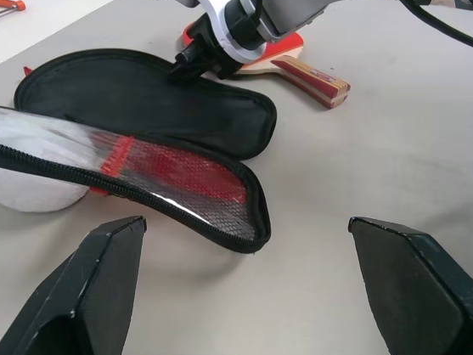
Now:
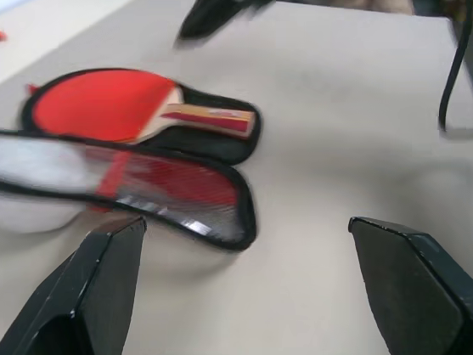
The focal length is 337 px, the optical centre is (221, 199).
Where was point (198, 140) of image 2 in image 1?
[209, 130]
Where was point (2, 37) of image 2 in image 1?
[21, 7]
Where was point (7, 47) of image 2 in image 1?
[26, 17]
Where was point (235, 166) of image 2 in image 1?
[246, 162]
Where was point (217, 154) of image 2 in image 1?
[227, 147]
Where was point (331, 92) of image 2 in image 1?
[355, 90]
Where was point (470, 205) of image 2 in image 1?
out of view
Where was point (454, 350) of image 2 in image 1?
on the gripper
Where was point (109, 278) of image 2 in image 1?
on the gripper
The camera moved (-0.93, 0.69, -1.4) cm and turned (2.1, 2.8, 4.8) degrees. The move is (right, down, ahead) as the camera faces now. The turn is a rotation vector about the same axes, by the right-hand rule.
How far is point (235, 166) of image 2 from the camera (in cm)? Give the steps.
Match in image 1: (246, 162)
Lens distortion: small
Without the rotation = (246, 162) rotated by (-2.1, -2.8, -4.8) degrees = (227, 173)
Parallax in x = 227 - 235 = -8 px, too small to triangulate
Depth ≈ 32.2 cm
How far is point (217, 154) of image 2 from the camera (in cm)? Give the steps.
Match in image 1: (227, 147)
Lens distortion: small
Without the rotation = (227, 147) rotated by (-2.1, -2.8, -4.8) degrees = (207, 160)
Parallax in x = 207 - 217 = -10 px
Pixels from centre = 207 - 221 = -14 px
Depth = (focal length * move right - pixels from centre * move ahead) / parallax = (337 * (-0.93) - (-14) * (-1.4)) / (-10) = (-313.41 - 19.6) / (-10) = -333.01 / (-10) = 33.3 cm
